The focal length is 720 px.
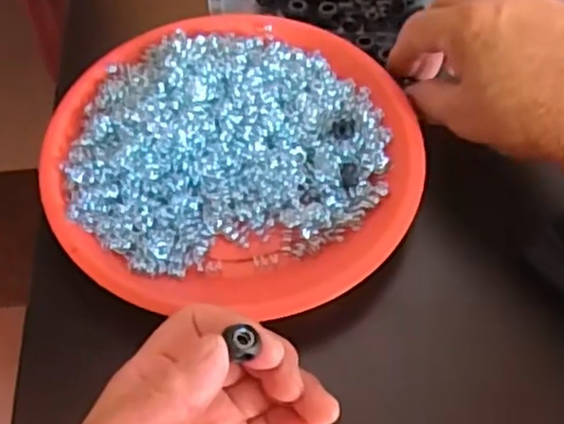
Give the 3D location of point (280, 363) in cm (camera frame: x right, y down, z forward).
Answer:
(-0.1, 6.0, 28.6)

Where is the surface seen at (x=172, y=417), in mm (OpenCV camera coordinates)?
(-40, 75, 260)

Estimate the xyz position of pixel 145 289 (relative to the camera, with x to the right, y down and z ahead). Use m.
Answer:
(-0.067, 0.038, 0.352)

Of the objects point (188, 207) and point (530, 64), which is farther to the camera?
point (188, 207)

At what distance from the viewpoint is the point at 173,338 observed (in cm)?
28.9

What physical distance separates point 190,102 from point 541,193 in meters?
0.189

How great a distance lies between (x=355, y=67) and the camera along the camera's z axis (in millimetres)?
415

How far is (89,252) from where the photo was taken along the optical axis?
351mm

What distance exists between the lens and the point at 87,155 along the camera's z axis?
0.371 m

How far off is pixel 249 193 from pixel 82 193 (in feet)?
0.279

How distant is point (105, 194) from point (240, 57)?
0.357ft

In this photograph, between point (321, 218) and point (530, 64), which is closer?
point (530, 64)

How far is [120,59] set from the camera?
415 millimetres

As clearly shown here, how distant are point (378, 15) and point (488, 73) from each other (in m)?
0.124

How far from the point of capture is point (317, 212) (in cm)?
37.6

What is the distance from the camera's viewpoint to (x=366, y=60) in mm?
416

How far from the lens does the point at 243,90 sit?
0.393 meters

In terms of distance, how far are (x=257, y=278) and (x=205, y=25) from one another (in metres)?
0.160

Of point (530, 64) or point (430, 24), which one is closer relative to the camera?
point (530, 64)

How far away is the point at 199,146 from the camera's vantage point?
0.377 meters

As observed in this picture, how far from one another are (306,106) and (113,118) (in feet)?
0.341
